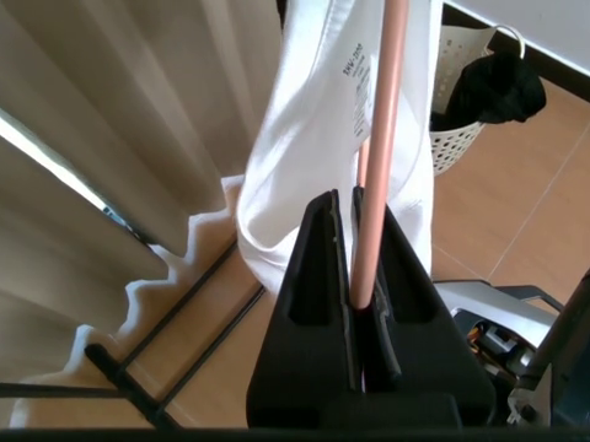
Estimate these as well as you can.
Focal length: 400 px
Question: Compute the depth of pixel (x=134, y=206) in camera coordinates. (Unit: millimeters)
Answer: 960mm

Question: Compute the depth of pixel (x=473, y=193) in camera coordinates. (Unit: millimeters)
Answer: 1269mm

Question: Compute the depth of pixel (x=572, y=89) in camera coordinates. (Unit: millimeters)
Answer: 1405mm

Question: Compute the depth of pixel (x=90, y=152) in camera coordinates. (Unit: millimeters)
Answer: 781mm

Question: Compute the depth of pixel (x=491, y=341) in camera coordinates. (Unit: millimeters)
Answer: 892mm

